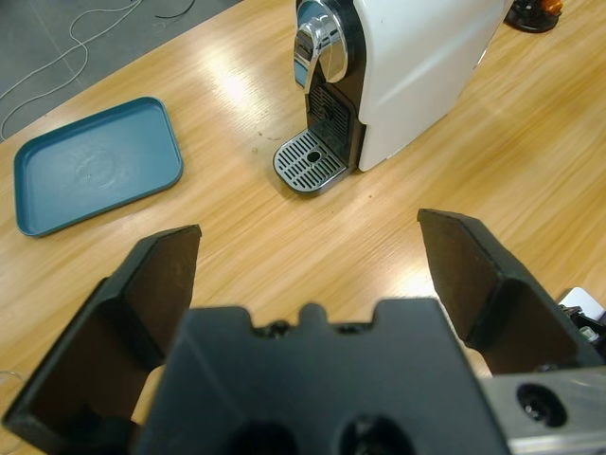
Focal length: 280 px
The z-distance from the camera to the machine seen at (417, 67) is 0.27 m.
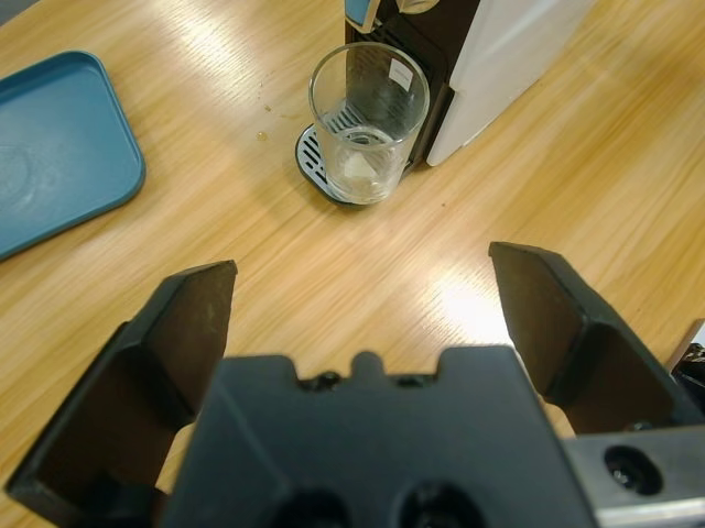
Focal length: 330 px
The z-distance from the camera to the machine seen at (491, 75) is 0.22 m.
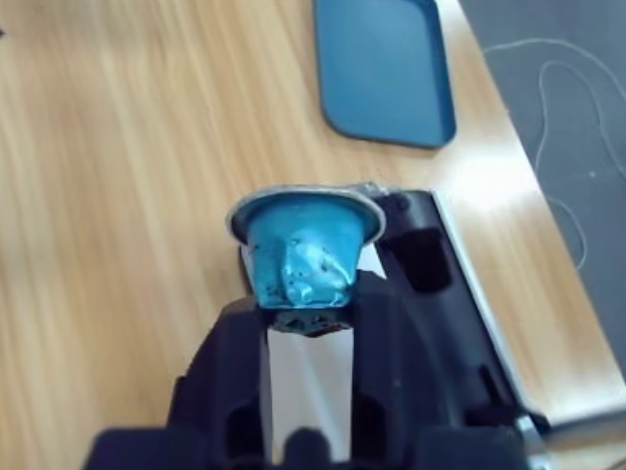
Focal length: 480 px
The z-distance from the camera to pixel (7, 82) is 0.46 m.
